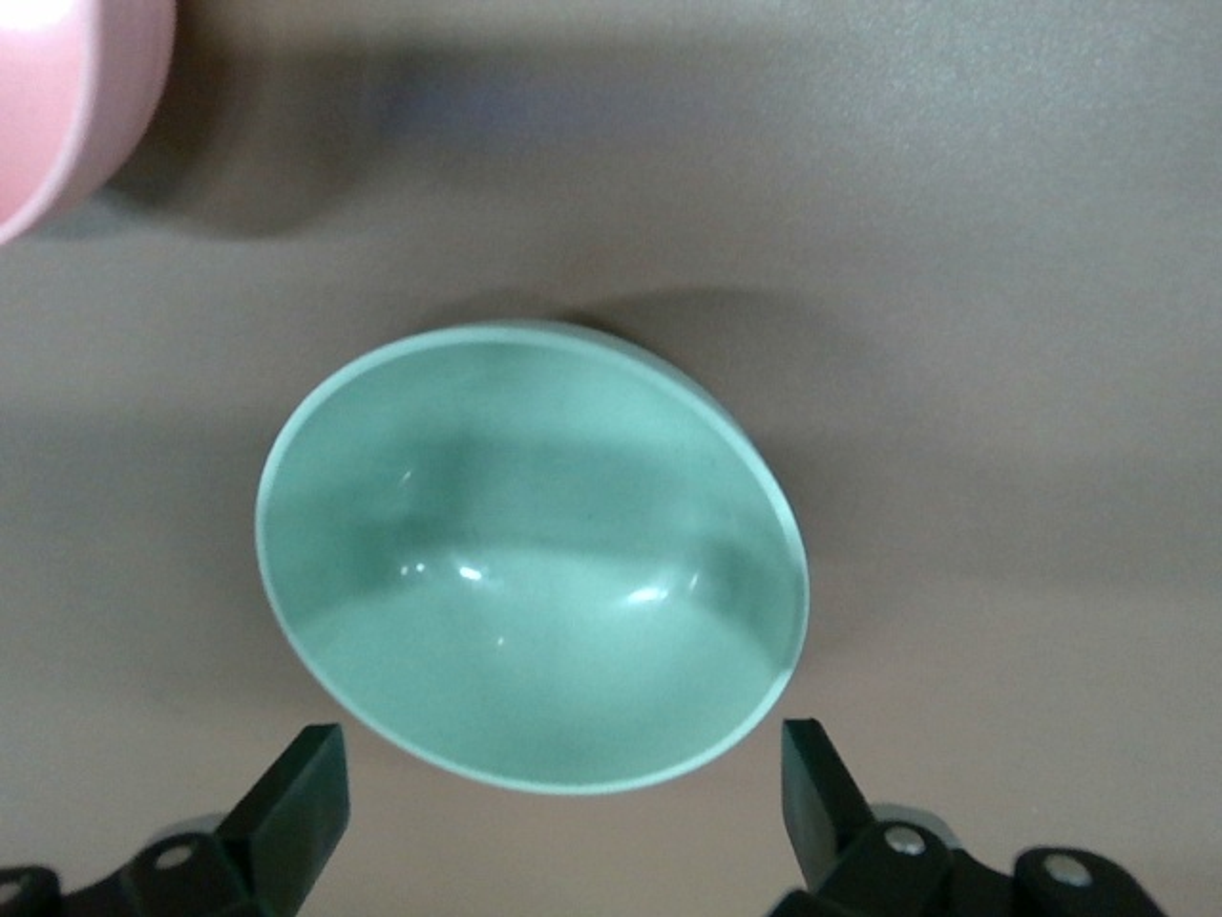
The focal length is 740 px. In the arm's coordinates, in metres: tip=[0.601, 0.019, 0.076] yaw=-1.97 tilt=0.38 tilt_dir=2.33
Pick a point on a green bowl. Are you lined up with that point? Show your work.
Green bowl: at (531, 558)
Going straight down, the gripper lands at: (617, 543)
Gap right in the image ≈ -0.028 m
Gap up in the image ≈ -0.008 m
Image right, in the arm's axes = (cos(yaw), sin(yaw)) = (cos(-1.97), sin(-1.97)) = (-0.389, -0.921)
Image up, in the arm's axes = (-sin(yaw), cos(yaw)) = (0.921, -0.389)
Move = gap right × image right + gap up × image up = -0.028 × (-0.389, -0.921) + (-0.008) × (0.921, -0.389) = (0.004, 0.029) m
Target = tip + move = (0.601, 0.019) + (0.004, 0.029) = (0.605, 0.048) m
Distance to move = √(0.004² + 0.029²) = 0.029 m
Lined up (within 0.02 m)? 0.029 ≥ 0.02, so no
